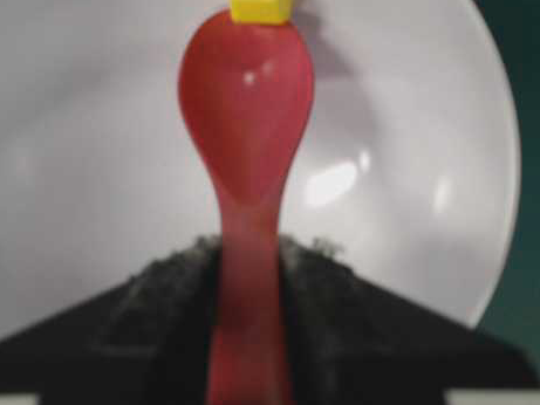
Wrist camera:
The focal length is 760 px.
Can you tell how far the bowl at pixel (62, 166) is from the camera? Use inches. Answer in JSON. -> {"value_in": 9.3}
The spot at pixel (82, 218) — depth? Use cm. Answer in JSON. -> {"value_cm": 23.8}
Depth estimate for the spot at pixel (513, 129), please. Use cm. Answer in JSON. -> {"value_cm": 18.2}
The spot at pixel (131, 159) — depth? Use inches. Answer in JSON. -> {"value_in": 9.7}
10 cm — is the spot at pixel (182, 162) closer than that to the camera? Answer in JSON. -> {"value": false}
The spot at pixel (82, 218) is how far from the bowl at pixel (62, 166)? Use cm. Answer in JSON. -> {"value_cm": 1.7}
